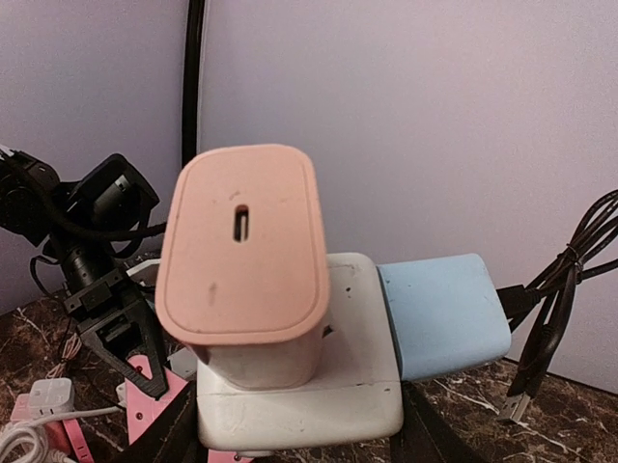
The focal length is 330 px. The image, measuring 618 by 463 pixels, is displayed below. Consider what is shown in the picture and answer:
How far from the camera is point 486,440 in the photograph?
0.352 metres

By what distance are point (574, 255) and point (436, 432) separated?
11.3 cm

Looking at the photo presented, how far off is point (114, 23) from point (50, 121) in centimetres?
25.6

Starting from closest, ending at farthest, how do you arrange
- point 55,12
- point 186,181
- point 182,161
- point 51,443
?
point 186,181 → point 51,443 → point 55,12 → point 182,161

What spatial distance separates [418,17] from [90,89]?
66.3 cm

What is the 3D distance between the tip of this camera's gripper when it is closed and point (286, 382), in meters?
0.028

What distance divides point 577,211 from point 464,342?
1.704 ft

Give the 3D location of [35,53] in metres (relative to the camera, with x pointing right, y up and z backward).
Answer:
(-0.507, 0.343, -0.427)

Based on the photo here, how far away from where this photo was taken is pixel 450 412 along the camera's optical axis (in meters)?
0.407

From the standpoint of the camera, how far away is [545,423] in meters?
0.363

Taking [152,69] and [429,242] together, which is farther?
[152,69]

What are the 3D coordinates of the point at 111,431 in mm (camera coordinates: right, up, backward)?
(-243, -258, -326)

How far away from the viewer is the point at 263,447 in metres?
0.072

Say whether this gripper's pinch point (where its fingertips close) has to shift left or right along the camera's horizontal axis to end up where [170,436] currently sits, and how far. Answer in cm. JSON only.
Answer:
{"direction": "left", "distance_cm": 2.9}

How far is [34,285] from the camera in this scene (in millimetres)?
552

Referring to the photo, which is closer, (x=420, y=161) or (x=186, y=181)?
(x=186, y=181)

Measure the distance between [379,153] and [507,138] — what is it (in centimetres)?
23.5

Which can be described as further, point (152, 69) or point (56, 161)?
point (152, 69)

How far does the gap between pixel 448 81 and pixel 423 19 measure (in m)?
0.120

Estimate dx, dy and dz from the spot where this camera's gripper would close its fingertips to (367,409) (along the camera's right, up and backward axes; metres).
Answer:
(0.017, 0.006, 0.018)

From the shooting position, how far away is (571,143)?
0.390m

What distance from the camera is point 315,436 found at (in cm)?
7.3

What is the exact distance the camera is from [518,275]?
0.496 m

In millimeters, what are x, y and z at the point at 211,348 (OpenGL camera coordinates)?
(-14, -18, -49)

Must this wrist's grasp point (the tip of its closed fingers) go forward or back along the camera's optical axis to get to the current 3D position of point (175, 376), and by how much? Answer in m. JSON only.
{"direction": "forward", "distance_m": 0.148}

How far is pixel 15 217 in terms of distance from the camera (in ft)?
0.726

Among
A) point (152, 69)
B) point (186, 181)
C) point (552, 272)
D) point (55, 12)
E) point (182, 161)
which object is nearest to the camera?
point (186, 181)
